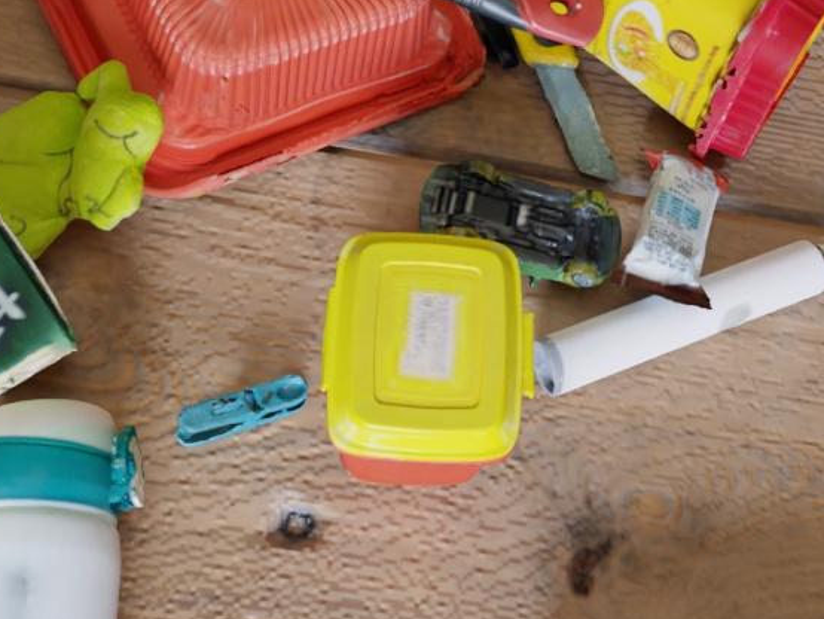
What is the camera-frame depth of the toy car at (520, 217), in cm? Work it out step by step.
Edge pixels: (420, 198), (621, 251)
True span parallel to the image plane ≈ 9.2 cm
Span in pixels = √((621 - 420)² + (251 - 198)²) = 208 px
Focal length ≈ 1360 px
Depth = focal length · true span / span in pixels = 1360 · 9.2 / 208 = 60.2 cm
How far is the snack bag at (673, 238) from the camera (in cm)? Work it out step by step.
Edge pixels: (694, 160), (663, 297)
True span parallel to the image plane ≈ 6.3 cm
Span in pixels = √((694 - 663)² + (297 - 160)²) = 140 px
Depth = focal length · true span / span in pixels = 1360 · 6.3 / 140 = 61.2 cm
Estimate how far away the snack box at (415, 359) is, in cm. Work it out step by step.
Edge pixels: (427, 233), (427, 486)
True span parallel to the image plane ≈ 10.1 cm
Span in pixels = 486 - 233 = 253 px
Depth = focal length · true span / span in pixels = 1360 · 10.1 / 253 = 54.3 cm
